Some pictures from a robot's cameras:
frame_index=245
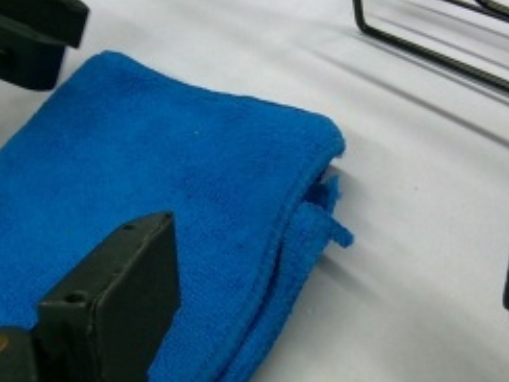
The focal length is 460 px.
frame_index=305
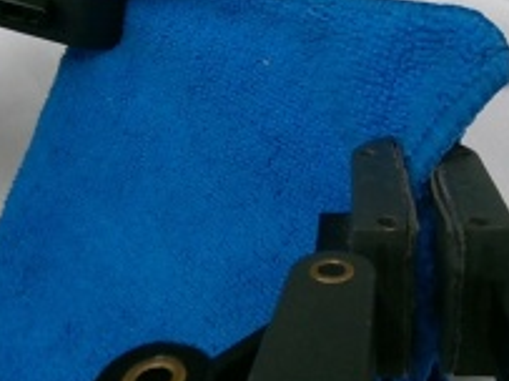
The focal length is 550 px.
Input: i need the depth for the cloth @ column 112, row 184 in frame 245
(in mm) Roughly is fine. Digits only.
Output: 198
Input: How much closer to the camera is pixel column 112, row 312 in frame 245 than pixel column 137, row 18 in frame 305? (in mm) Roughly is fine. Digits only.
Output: 102
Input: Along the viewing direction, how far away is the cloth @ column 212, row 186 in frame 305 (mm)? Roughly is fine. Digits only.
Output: 151
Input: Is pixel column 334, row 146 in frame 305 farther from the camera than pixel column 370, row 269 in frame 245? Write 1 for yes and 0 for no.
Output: 0
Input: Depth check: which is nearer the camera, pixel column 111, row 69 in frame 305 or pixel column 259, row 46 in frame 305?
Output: pixel column 259, row 46 in frame 305
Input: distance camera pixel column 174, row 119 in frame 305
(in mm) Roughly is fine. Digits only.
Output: 162
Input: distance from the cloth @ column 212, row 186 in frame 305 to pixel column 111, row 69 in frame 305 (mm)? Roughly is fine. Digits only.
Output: 57
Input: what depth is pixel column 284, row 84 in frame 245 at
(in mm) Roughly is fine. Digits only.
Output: 221
